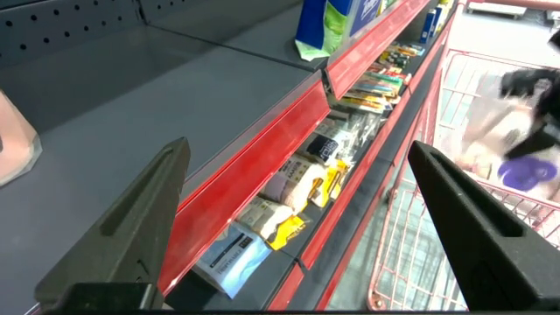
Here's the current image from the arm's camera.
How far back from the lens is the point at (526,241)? Looks like 7.8 cm.
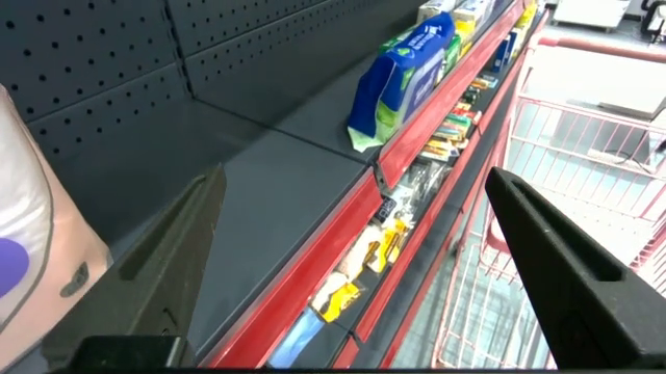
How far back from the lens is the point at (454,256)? Looks like 139.0 cm.
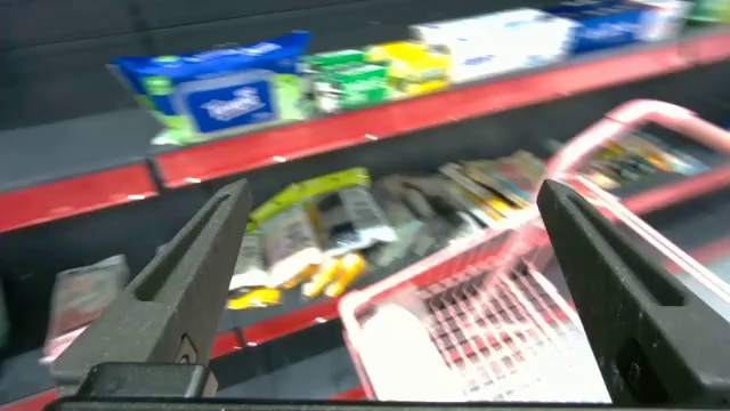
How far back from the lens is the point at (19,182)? Looks like 43.5 cm.
